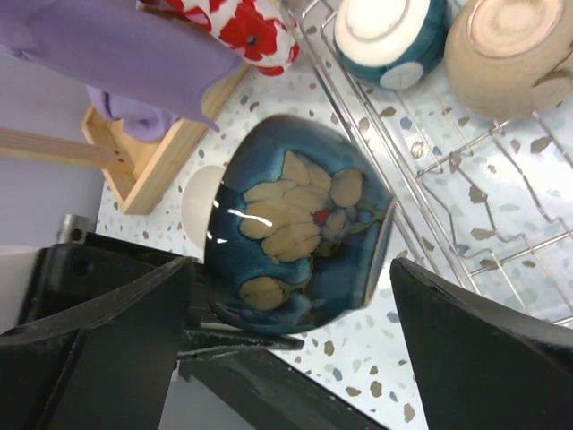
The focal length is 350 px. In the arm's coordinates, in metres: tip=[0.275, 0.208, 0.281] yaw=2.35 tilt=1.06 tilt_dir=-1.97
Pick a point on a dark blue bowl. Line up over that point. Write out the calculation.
Dark blue bowl: pixel (295, 237)
Where the gripper would land: (297, 262)
Offset right in the picture ~ 0.001 m
Offset up in the picture ~ 0.011 m
Picture right, in the arm's axes = (cos(yaw), sin(yaw)) = (cos(2.35), sin(2.35)) = (-0.703, 0.711)
Picture up, in the arm's axes = (-sin(yaw), cos(yaw)) = (-0.711, -0.703)
Move = offset right * picture right + offset up * picture up = 0.001 * (-0.703, 0.711) + 0.011 * (-0.711, -0.703) = (-0.009, -0.007) m
Goal = tip + move = (0.275, 0.208) + (-0.009, -0.007) = (0.266, 0.201) m
Distance to move = sqrt((-0.009)**2 + (-0.007)**2) = 0.011 m
Lined up already (within 0.02 m)? 0.011 < 0.02, so yes
